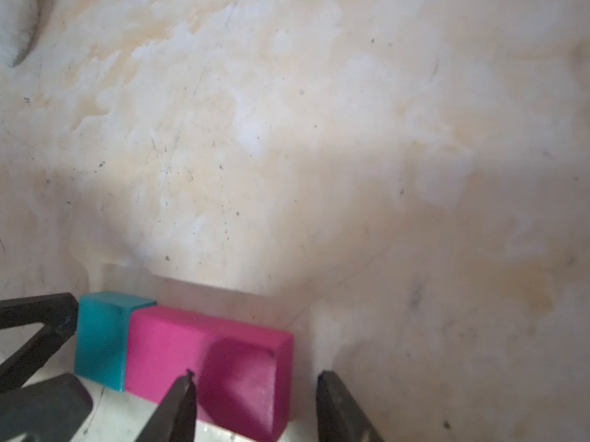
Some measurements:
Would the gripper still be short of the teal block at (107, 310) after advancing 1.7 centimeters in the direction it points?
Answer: yes
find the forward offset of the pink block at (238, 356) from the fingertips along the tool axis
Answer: Approx. 6 millimeters.
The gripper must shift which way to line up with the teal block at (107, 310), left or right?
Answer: From what I can see, left.
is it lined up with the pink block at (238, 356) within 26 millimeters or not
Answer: yes
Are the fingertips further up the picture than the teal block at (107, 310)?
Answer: No.
